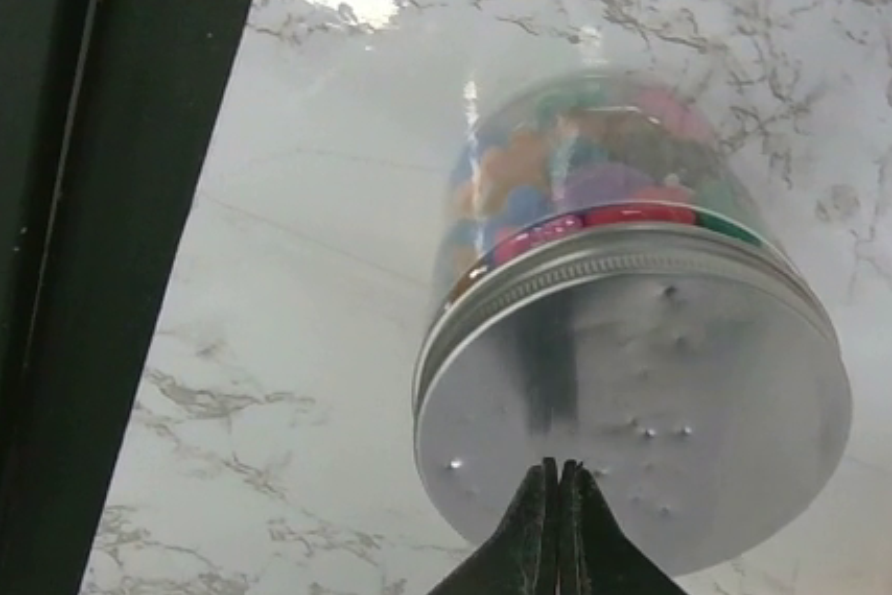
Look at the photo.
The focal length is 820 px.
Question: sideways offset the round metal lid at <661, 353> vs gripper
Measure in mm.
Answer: Right: 18 mm.

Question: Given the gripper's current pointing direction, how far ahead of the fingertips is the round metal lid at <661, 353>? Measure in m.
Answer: Approx. 0.015 m.

